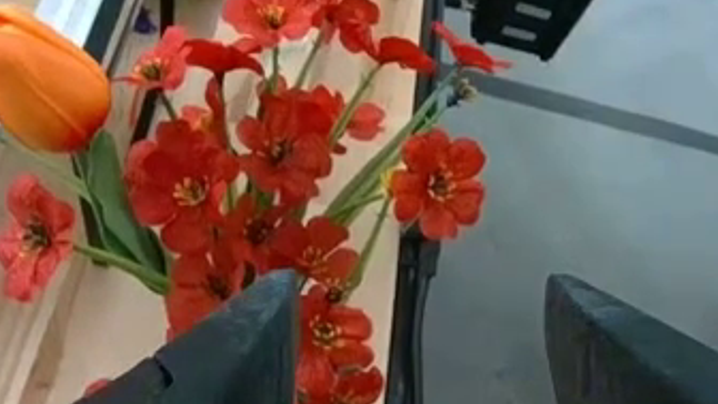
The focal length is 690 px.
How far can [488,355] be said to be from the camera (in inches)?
55.78

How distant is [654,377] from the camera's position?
7.3 centimetres

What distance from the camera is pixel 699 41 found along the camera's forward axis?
6.746ft

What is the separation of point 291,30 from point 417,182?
0.234ft

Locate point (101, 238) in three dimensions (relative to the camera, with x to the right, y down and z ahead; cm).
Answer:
(-9.1, 1.3, 24.7)

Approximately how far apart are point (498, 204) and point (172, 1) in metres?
1.165

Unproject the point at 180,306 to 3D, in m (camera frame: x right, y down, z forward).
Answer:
(-0.059, 0.035, 0.231)

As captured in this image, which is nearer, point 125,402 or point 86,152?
point 125,402

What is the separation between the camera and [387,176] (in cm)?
21.7

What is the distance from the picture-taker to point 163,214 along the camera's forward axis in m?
0.218

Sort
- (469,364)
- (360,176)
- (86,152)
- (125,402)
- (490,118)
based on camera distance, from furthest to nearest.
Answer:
(490,118), (469,364), (360,176), (86,152), (125,402)

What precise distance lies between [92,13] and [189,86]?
0.611ft

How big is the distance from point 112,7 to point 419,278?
27.7 centimetres

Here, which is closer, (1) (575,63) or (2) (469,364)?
(2) (469,364)

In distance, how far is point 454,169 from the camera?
0.215 meters

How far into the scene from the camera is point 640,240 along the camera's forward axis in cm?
164.3

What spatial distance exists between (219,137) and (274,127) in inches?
0.81

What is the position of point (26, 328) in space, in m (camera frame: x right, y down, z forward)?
(-0.212, 0.080, 0.443)

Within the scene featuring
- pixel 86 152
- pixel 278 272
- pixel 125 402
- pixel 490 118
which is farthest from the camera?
pixel 490 118

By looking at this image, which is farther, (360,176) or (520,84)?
(520,84)

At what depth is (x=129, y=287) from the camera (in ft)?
1.547

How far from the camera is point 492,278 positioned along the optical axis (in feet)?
4.927

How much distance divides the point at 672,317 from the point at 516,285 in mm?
380
